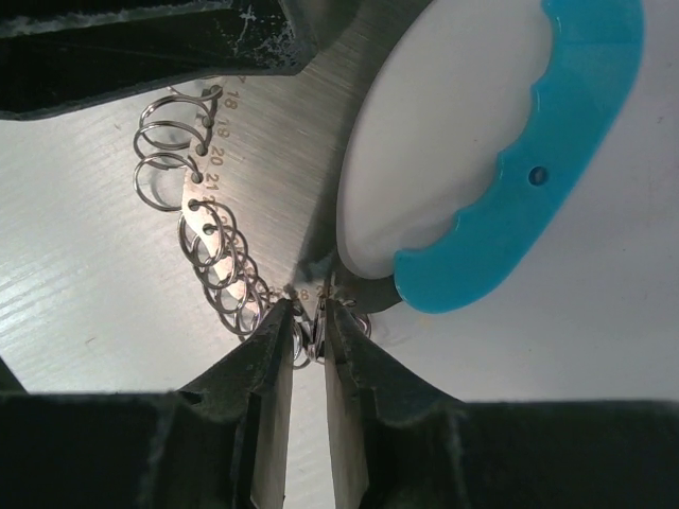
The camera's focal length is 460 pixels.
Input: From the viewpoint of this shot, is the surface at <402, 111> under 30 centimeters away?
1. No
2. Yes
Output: 2
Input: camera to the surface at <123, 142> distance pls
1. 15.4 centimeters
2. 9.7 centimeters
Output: 1
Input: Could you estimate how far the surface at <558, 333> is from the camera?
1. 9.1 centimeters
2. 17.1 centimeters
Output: 2
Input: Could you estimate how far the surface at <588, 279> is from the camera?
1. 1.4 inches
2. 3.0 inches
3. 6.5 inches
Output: 3
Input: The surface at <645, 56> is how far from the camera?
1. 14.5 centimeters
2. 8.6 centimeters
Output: 1
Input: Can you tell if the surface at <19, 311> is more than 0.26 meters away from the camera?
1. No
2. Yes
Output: 1
